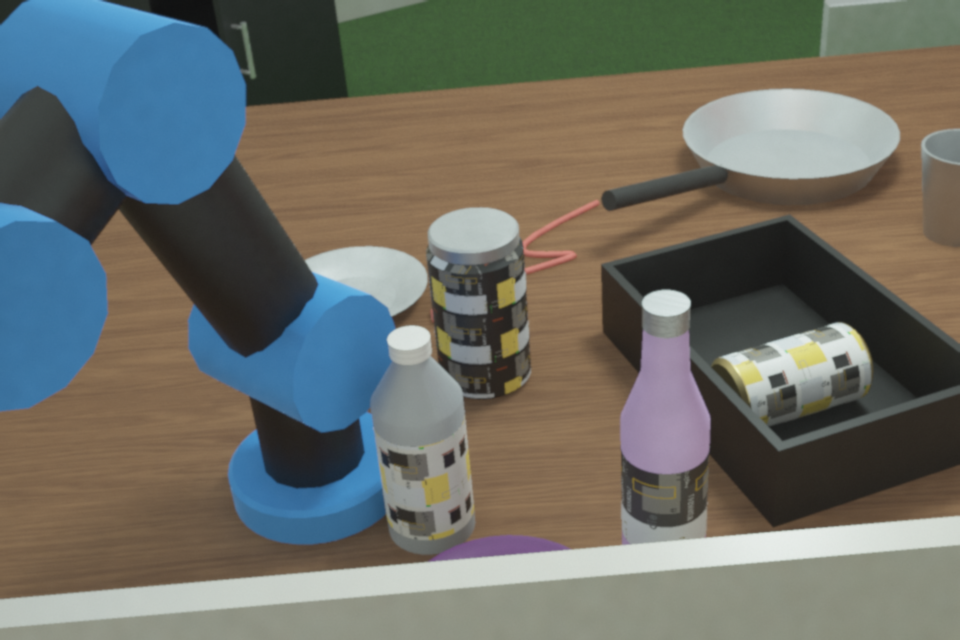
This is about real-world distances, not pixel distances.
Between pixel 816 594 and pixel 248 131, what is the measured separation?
3.862 feet

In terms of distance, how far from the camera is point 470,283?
103.1 centimetres

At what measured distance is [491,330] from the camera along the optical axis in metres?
1.06

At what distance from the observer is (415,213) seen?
1.41 m

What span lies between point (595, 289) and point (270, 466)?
0.42 m

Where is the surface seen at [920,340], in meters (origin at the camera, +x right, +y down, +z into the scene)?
(0.366, 0.017, 1.029)

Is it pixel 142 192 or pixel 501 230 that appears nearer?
pixel 142 192

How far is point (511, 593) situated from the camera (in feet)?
2.04

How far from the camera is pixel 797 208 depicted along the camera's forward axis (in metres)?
1.35

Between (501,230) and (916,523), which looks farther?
(501,230)

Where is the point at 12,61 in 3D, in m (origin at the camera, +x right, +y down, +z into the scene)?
(-0.273, -0.151, 0.724)

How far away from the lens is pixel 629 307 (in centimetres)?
110.0

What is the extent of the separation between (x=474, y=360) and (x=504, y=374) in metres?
0.03

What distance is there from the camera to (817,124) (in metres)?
1.50

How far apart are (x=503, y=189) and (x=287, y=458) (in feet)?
1.91

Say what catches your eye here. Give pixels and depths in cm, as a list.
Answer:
- pan (776, 149): 146.8 cm

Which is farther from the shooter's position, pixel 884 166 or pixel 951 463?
pixel 884 166

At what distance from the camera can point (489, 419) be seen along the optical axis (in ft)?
3.54
